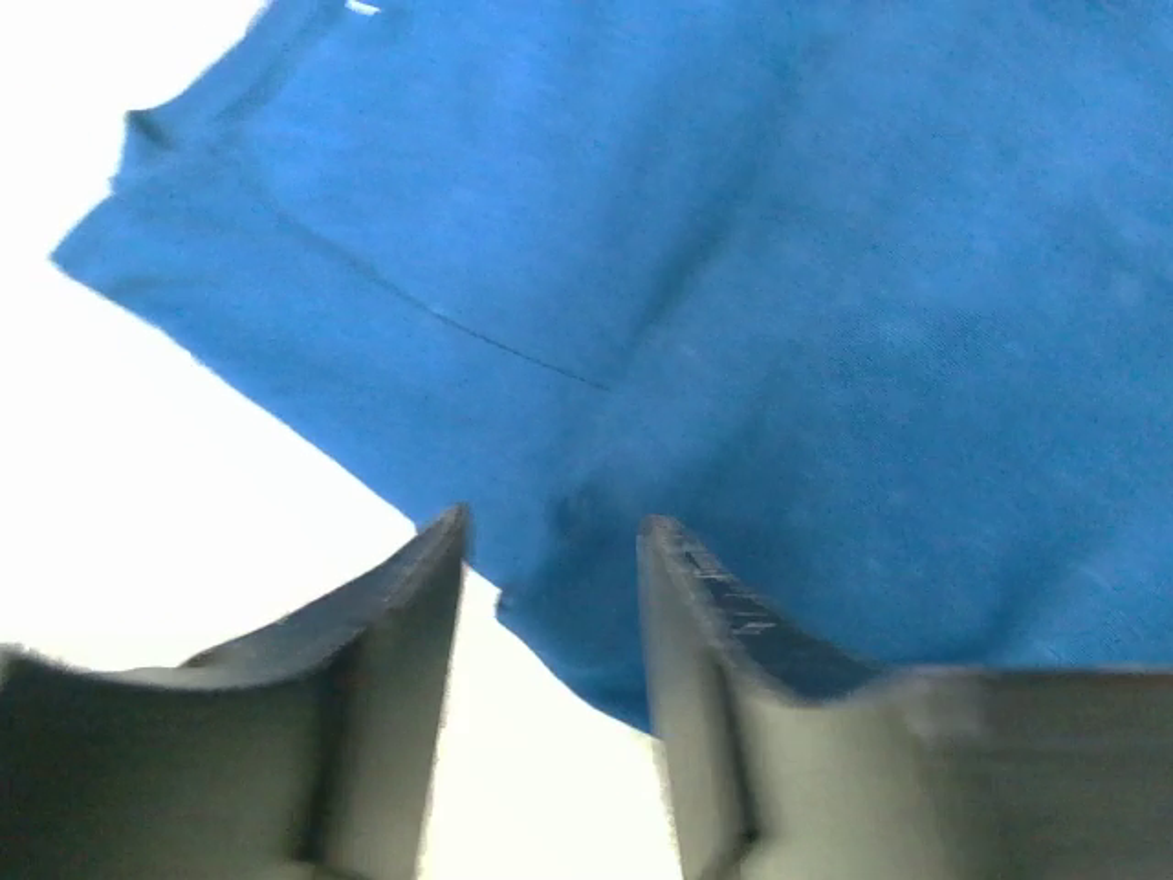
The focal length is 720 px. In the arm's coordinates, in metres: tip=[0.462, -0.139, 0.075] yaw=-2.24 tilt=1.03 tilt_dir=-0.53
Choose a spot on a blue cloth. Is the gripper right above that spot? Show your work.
Blue cloth: pixel (800, 279)
Going straight down, the gripper lands at: (607, 533)
Error right in the image ≈ 0.053 m
Error up in the image ≈ 0.066 m
Image right, in the arm's axes = (cos(yaw), sin(yaw)) = (cos(-2.24), sin(-2.24)) = (-0.620, -0.784)
Image up, in the arm's axes = (-sin(yaw), cos(yaw)) = (0.784, -0.620)
Move = error right × image right + error up × image up = 0.053 × (-0.620, -0.784) + 0.066 × (0.784, -0.620) = (0.019, -0.082) m
Target = tip + move = (0.462, -0.139) + (0.019, -0.082) = (0.481, -0.221) m
Length of the move = √(0.019² + (-0.082)²) = 0.084 m
Lined up (within 0.02 m)? 0.084 ≥ 0.02, so no
